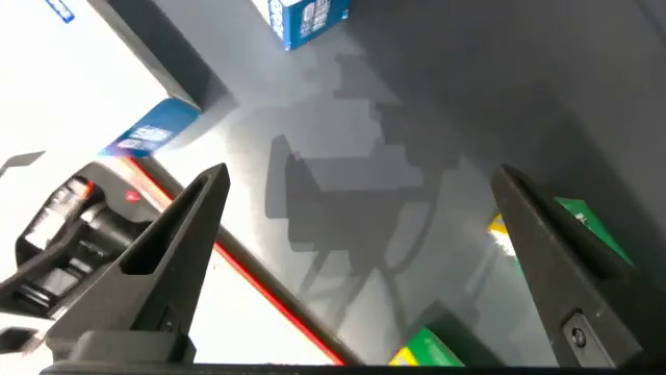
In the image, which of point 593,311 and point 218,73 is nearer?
point 593,311

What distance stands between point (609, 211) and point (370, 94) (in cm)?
17.8

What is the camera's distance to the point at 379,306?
212mm

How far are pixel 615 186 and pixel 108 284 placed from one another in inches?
11.05

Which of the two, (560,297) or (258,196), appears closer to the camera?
(560,297)

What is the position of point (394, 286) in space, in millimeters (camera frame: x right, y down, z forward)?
(40, 62, 212)

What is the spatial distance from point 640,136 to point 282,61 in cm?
23.6

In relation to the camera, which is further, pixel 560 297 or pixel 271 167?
pixel 271 167

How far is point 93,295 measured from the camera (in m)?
0.071

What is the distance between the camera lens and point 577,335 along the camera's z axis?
77 mm

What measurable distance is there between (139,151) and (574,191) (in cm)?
26.1

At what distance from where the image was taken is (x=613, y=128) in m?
0.219

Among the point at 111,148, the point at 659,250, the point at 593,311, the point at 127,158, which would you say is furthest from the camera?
the point at 659,250

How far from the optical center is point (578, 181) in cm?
22.0

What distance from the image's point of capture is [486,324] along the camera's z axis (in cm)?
22.1

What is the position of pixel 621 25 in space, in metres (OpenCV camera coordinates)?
(0.185, -0.104, 0.215)

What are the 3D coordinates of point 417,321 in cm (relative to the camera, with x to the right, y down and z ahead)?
(5.5, 8.5, 21.6)

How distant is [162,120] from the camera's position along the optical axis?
15.6 cm

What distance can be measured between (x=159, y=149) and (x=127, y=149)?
3.4 centimetres

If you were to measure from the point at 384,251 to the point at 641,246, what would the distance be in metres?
0.178

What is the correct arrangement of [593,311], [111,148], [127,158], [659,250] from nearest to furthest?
[593,311], [111,148], [127,158], [659,250]

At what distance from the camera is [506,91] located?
211 millimetres

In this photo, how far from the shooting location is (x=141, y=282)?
73mm
